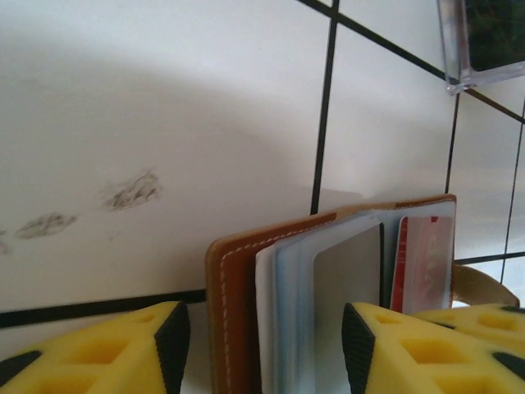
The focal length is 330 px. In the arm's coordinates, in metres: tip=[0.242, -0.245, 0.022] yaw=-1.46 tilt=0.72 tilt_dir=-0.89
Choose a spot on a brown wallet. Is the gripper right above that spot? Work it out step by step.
Brown wallet: at (225, 312)
Going straight down, the gripper lands at: (265, 317)
Offset right in the image ≈ -0.018 m
Offset up in the image ≈ 0.010 m
Image right, in the arm's axes = (cos(yaw), sin(yaw)) = (cos(-1.46), sin(-1.46)) = (0.111, -0.994)
Image up, in the arm's axes = (-sin(yaw), cos(yaw)) = (0.994, 0.111)
Move = offset right × image right + offset up × image up = -0.018 × (0.111, -0.994) + 0.010 × (0.994, 0.111) = (0.008, 0.019) m
Target = tip + move = (0.242, -0.245) + (0.008, 0.019) = (0.250, -0.226) m
Distance to move = √(0.008² + 0.019²) = 0.021 m
Lined up (within 0.02 m)? 0.021 ≥ 0.02, so no
